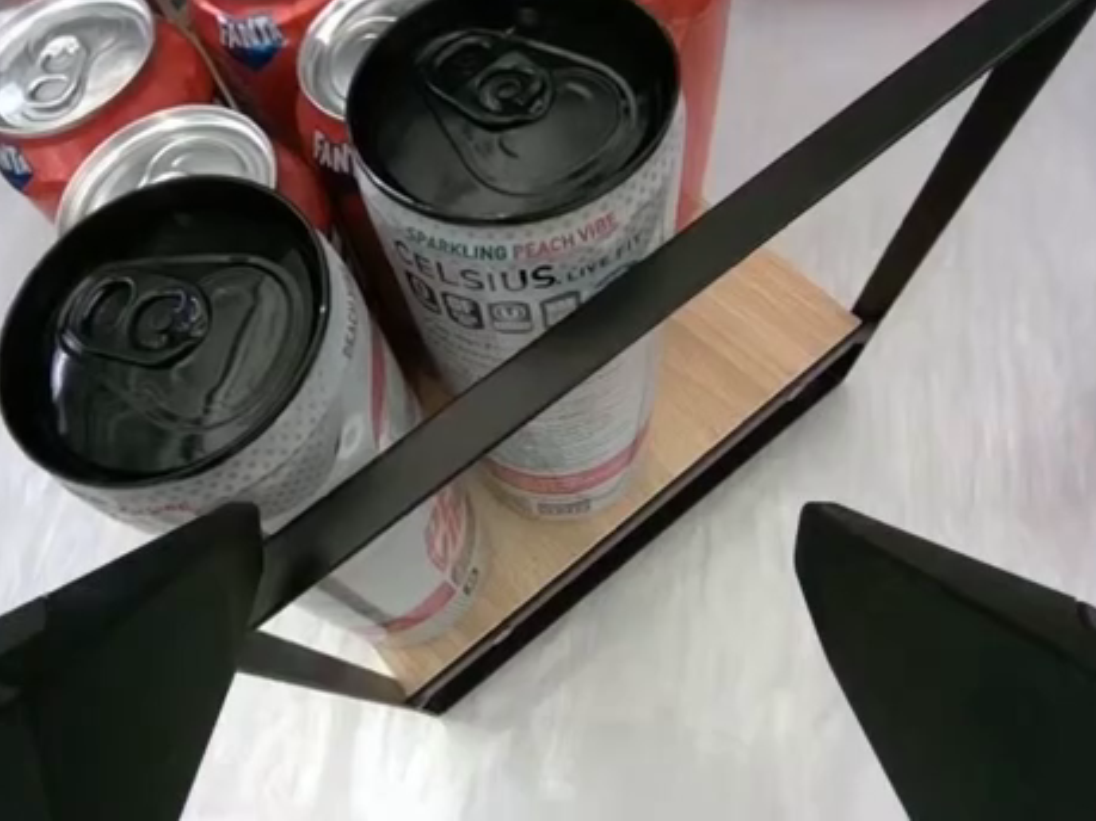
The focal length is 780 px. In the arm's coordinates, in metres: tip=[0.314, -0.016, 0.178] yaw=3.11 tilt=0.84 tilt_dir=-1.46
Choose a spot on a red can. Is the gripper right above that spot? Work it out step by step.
Red can: pixel (196, 139)
Where the gripper would land: (564, 692)
Error right in the image ≈ -0.072 m
Error up in the image ≈ 0.104 m
Image right, in the arm's axes = (cos(yaw), sin(yaw)) = (cos(3.11), sin(3.11)) = (-1.000, 0.032)
Image up, in the arm's axes = (-sin(yaw), cos(yaw)) = (-0.032, -1.000)
Move = error right · image right + error up · image up = -0.072 · (-1.000, 0.032) + 0.104 · (-0.032, -1.000) = (0.069, -0.106) m
New position = tip + move = (0.314, -0.016) + (0.069, -0.106) = (0.383, -0.122) m
Length of the move = √(0.069² + (-0.106)²) = 0.126 m
Lined up (within 0.02 m)? 0.126 ≥ 0.02, so no
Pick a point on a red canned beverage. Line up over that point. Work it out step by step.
Red canned beverage: pixel (87, 65)
Where the gripper would land: (564, 692)
Error right in the image ≈ -0.109 m
Error up in the image ≈ 0.138 m
Image right, in the arm's axes = (cos(yaw), sin(yaw)) = (cos(3.11), sin(3.11)) = (-1.000, 0.032)
Image up, in the arm's axes = (-sin(yaw), cos(yaw)) = (-0.032, -1.000)
Move = error right · image right + error up · image up = -0.109 · (-1.000, 0.032) + 0.138 · (-0.032, -1.000) = (0.105, -0.141) m
New position = tip + move = (0.314, -0.016) + (0.105, -0.141) = (0.419, -0.157) m
Length of the move = √(0.105² + (-0.141)²) = 0.176 m
Lined up before the move (within 0.02 m)? 0.176 ≥ 0.02, so no
